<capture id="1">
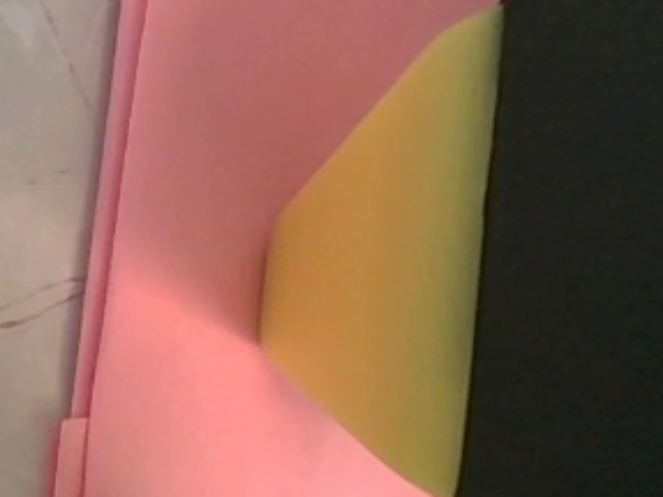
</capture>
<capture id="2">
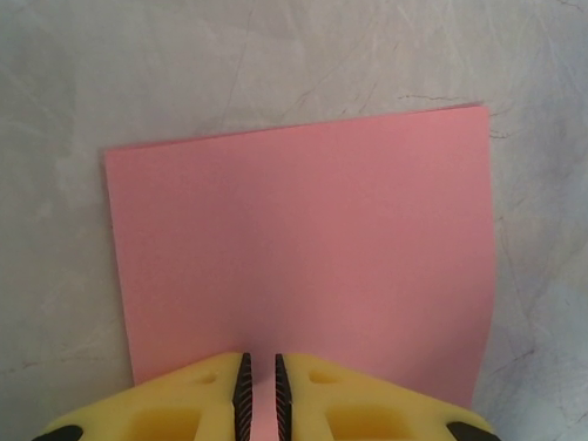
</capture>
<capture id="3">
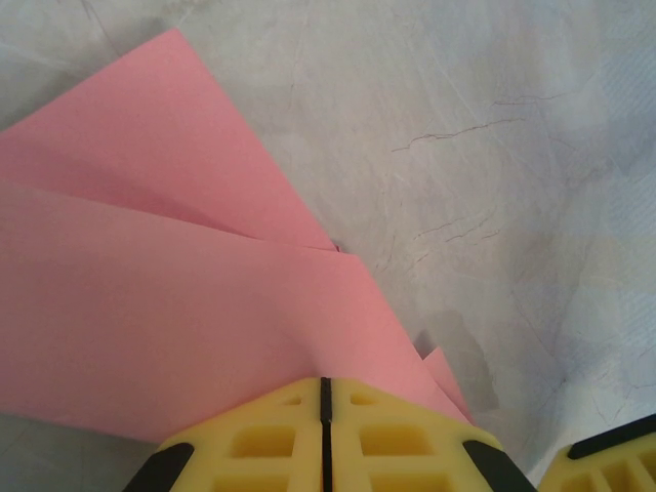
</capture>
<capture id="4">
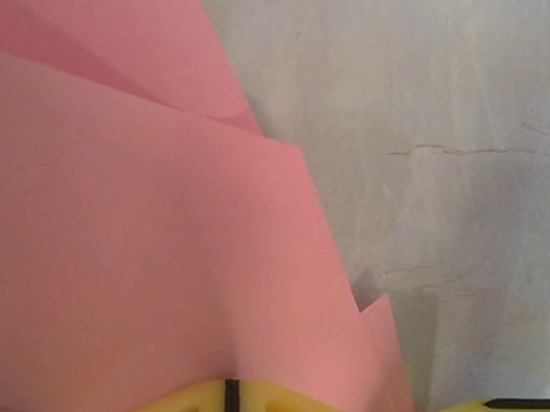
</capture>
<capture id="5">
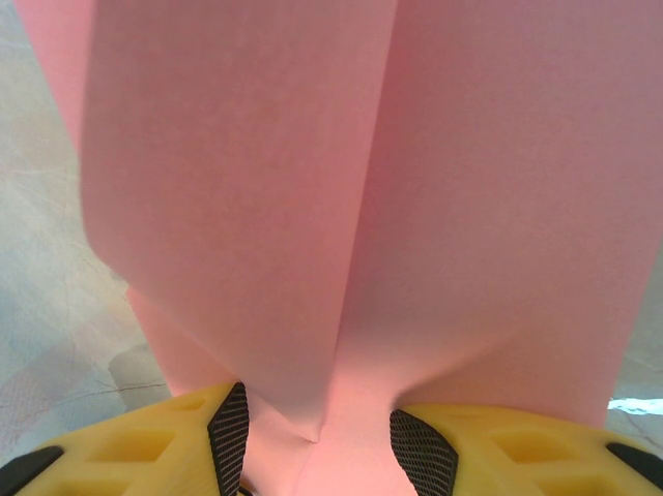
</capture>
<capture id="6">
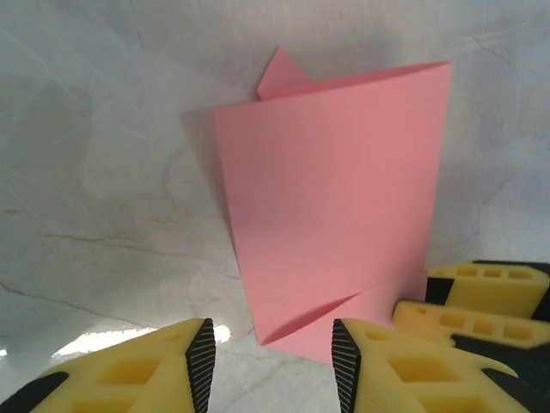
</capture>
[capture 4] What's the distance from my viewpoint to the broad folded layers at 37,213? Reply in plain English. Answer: The broad folded layers at 37,213 sits 6.7cm from the camera.
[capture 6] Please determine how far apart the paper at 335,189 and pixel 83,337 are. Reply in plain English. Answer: The distance separating the paper at 335,189 and pixel 83,337 is roughly 10.0cm.
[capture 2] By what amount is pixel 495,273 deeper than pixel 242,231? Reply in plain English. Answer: Compared with pixel 242,231, pixel 495,273 is farther from the lens by 5.6cm.
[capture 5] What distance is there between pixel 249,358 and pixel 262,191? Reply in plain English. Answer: Taking depth into account, pixel 249,358 and pixel 262,191 are 3.5cm apart.
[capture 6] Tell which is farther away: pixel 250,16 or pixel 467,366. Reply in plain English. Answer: Given pixel 250,16 and pixel 467,366, the farther one from the lens is pixel 250,16.
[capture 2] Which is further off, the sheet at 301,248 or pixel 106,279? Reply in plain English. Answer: Comparing how far the sheet at 301,248 and pixel 106,279 are from the camera, the farther is the sheet at 301,248.
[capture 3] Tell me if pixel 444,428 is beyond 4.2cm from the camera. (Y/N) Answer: Y
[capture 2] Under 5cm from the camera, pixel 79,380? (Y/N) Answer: N
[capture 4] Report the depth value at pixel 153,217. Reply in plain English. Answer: From the lens, pixel 153,217 is about 7.8cm away.
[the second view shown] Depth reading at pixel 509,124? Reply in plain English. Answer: Pixel 509,124 lies at roughly 13.0cm from the camera.
